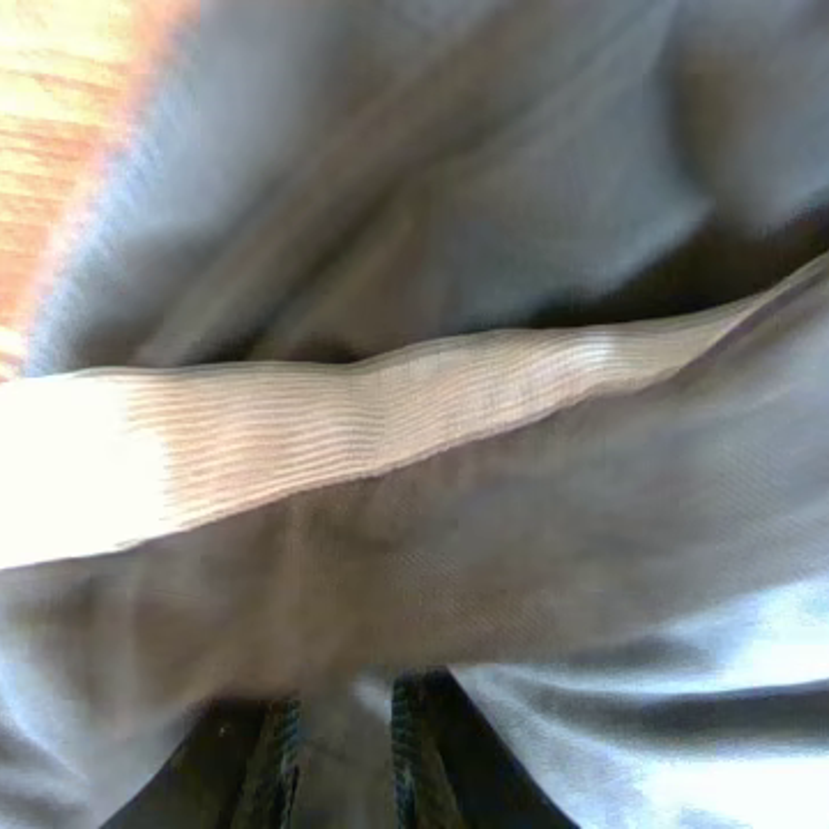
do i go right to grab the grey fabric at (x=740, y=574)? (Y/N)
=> Y
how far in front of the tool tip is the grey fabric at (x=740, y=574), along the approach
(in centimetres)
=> 4.4 cm
